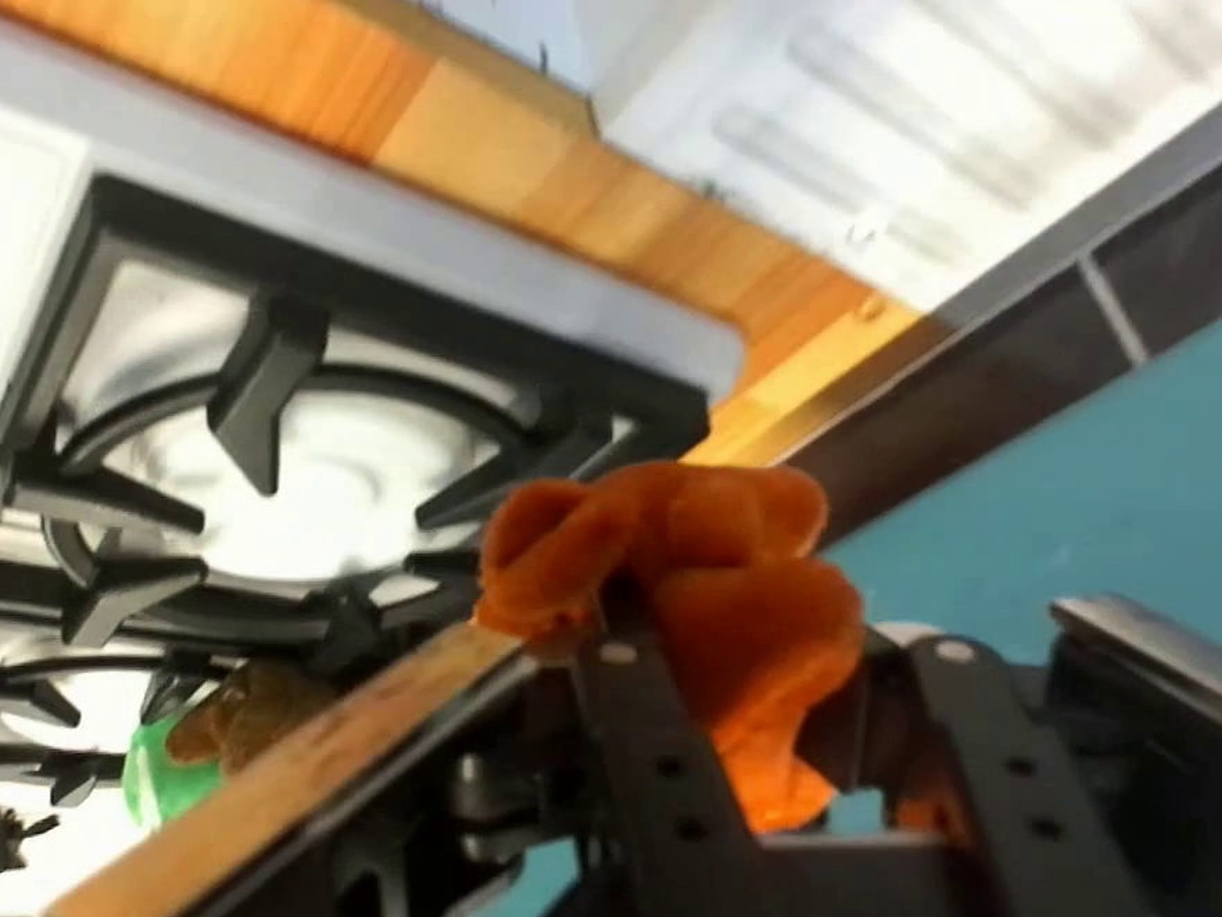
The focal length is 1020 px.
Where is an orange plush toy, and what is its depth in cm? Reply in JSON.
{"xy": [749, 611], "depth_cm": 13.4}
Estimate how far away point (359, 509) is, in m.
0.239
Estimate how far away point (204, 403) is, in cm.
19.5
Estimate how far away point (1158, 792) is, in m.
0.111
